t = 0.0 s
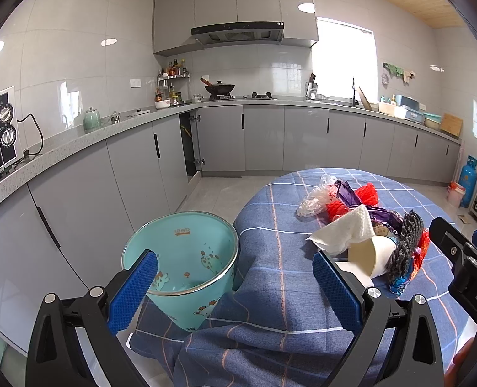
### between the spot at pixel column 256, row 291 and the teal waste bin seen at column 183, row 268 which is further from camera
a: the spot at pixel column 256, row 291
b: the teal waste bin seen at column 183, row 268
b

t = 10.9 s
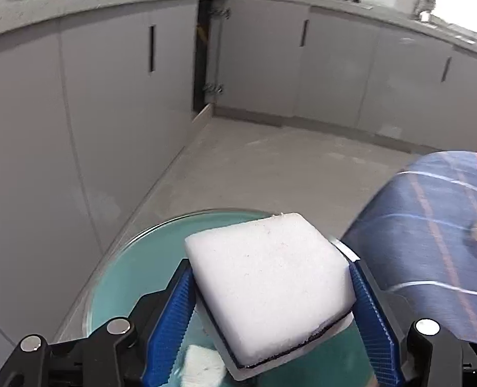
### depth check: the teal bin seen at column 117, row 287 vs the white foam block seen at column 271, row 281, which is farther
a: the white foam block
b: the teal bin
b

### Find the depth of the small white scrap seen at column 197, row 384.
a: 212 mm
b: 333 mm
b

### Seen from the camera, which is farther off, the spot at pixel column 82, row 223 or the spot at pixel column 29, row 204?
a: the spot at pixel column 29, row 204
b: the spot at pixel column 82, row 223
b

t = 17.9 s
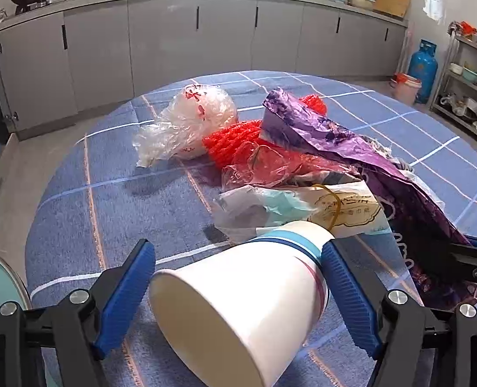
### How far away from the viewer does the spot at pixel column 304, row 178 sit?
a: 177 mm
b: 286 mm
a

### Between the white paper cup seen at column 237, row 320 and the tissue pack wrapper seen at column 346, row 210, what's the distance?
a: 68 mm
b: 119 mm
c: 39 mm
b

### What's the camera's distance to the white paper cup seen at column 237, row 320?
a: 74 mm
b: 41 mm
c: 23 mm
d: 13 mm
a

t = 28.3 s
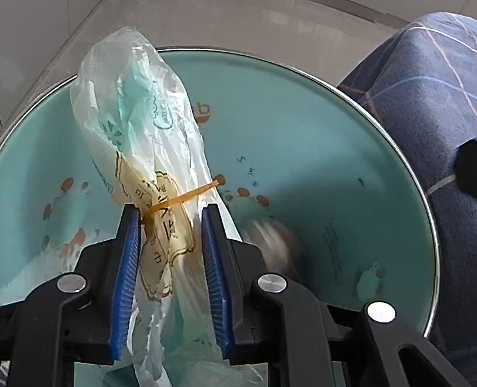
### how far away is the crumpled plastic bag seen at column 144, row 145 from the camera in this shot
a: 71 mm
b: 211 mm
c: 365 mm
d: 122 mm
d

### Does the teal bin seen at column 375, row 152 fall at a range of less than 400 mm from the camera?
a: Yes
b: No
a

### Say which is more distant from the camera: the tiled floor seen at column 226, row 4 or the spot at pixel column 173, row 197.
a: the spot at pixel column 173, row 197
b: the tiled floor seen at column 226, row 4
b

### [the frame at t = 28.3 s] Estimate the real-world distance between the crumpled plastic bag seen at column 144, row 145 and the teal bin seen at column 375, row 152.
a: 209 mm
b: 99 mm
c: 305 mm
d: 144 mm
d

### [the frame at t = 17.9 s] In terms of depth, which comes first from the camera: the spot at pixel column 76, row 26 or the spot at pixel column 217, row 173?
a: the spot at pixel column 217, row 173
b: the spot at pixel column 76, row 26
a

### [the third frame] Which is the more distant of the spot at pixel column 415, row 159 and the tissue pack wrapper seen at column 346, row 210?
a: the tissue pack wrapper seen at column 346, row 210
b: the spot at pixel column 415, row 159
b

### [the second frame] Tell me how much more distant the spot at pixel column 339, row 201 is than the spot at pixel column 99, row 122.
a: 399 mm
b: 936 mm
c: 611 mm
c

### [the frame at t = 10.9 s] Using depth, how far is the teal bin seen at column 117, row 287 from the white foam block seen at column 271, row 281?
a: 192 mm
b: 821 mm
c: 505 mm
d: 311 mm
a

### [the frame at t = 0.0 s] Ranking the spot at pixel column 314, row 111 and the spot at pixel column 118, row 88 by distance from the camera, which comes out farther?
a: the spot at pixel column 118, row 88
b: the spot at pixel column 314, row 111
b

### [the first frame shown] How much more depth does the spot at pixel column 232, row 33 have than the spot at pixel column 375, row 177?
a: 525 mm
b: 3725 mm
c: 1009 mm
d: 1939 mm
c

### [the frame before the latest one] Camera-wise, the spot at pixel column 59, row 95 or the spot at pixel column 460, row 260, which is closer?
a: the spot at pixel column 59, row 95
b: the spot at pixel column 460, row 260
b

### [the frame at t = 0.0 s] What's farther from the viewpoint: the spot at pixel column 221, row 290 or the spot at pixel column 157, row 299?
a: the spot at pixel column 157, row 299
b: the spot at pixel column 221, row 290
b

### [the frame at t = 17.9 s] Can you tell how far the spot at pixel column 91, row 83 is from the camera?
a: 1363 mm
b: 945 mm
a

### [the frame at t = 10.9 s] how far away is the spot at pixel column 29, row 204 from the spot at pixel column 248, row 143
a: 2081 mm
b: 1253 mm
b

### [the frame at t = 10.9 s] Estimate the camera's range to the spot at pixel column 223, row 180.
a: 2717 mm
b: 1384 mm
b

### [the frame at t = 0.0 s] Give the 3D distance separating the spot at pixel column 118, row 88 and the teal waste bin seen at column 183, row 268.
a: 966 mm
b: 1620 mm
b

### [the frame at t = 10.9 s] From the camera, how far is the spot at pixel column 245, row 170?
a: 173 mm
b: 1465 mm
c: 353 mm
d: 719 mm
b

